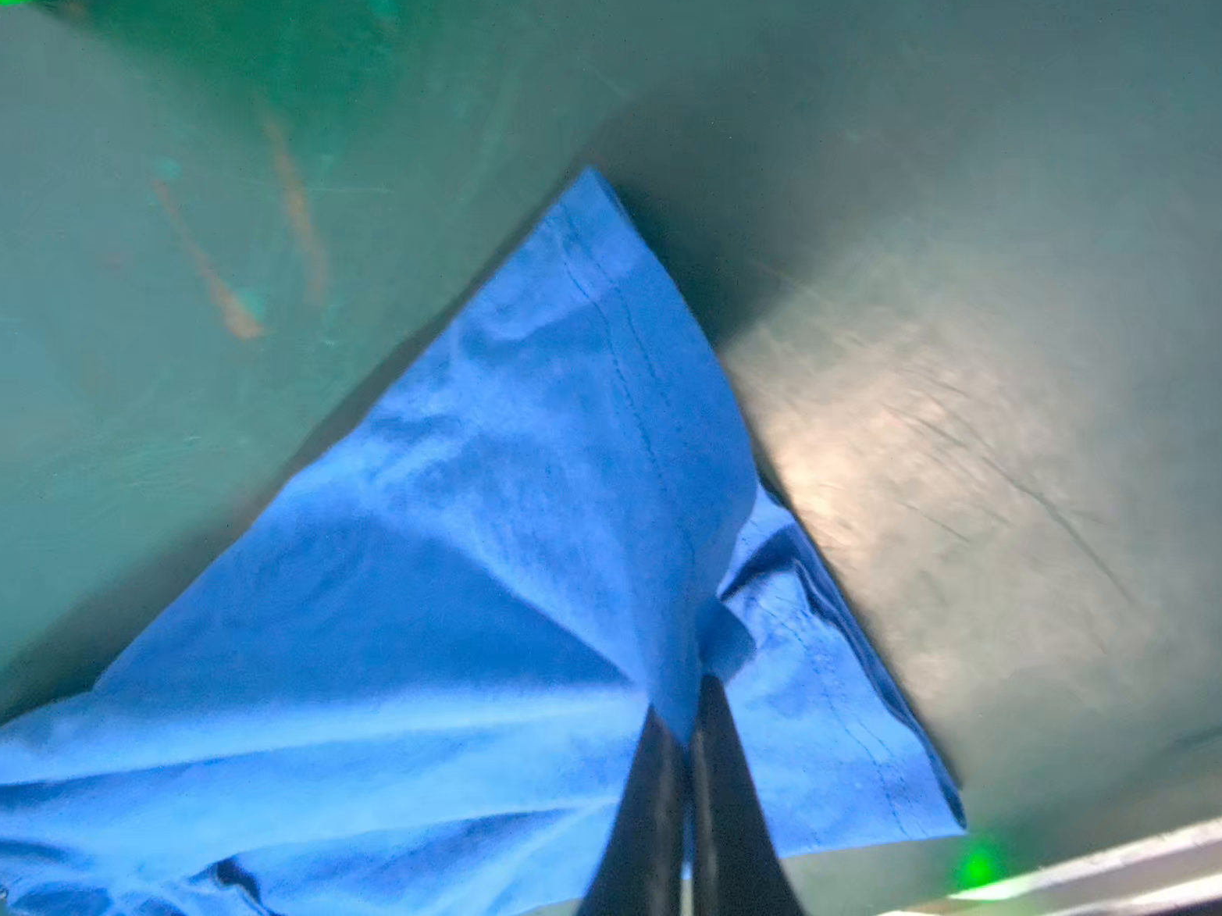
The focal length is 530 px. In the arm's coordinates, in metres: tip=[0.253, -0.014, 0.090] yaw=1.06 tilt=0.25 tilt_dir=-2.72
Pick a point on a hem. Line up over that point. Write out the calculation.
Hem: at (621, 342)
Going straight down, the gripper lands at: (716, 505)
Gap right in the picture: about -0.025 m
Gap up in the picture: about 0.051 m
Picture right, in the arm's axes = (cos(yaw), sin(yaw)) = (cos(1.06), sin(1.06)) = (0.489, 0.872)
Picture up, in the arm's axes = (-sin(yaw), cos(yaw)) = (-0.872, 0.489)
Move = gap right * picture right + gap up * picture up = -0.025 * (0.489, 0.872) + 0.051 * (-0.872, 0.489) = (-0.057, 0.003) m
Target = tip + move = (0.253, -0.014) + (-0.057, 0.003) = (0.196, -0.011) m
Length of the move = sqrt((-0.057)^2 + 0.003^2) = 0.057 m
Lined up before the move (within 0.02 m)? 0.057 >= 0.02, so no
